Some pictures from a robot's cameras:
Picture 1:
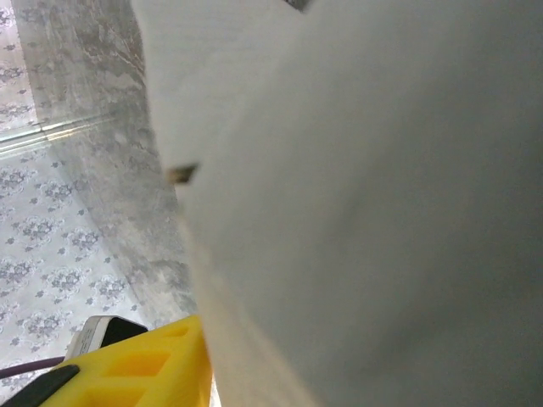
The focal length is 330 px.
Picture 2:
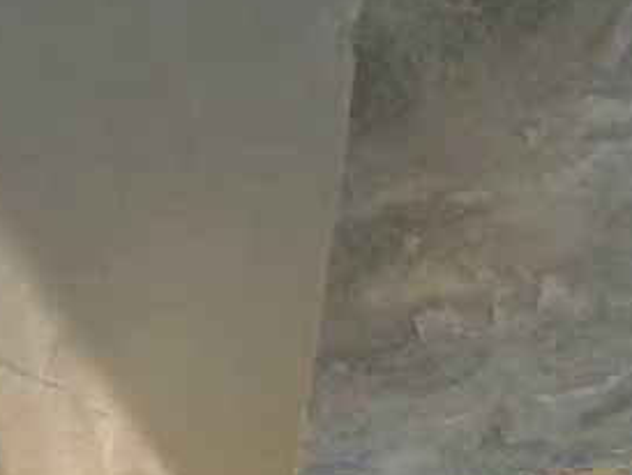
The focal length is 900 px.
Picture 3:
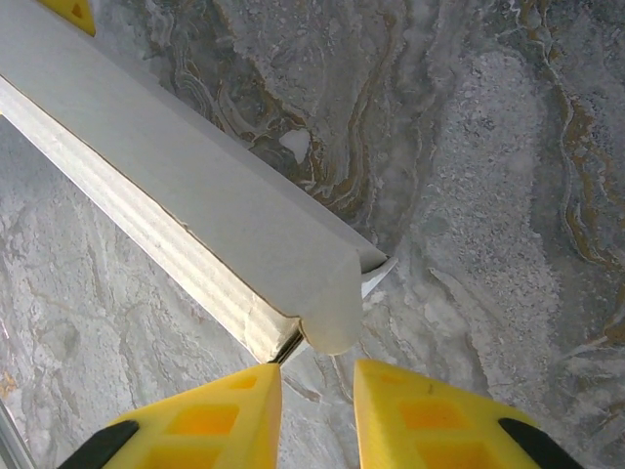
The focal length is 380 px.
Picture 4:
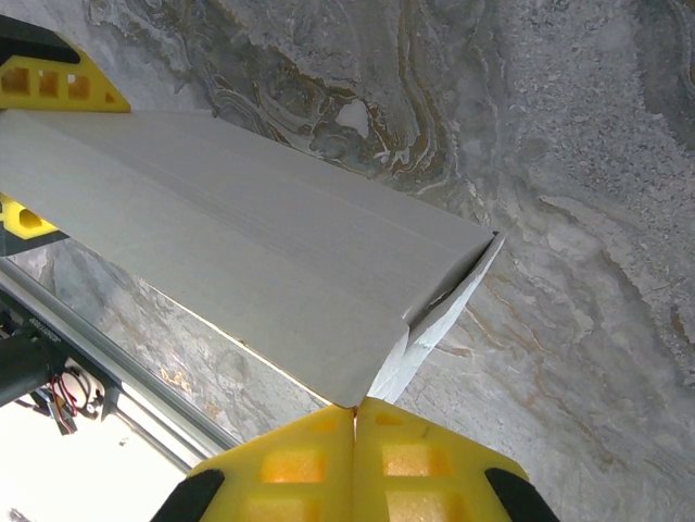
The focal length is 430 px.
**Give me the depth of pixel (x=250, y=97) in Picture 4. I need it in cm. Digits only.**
26.6

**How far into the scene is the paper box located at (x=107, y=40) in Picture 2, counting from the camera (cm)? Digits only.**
7.5

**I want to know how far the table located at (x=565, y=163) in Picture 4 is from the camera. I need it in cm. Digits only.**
20.4

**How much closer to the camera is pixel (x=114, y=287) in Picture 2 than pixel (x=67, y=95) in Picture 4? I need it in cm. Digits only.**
8.7

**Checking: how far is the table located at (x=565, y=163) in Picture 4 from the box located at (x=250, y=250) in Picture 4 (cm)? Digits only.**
16.2

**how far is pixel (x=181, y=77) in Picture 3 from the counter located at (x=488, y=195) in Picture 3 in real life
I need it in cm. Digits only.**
21.3

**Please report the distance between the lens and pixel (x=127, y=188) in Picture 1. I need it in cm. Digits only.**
37.2

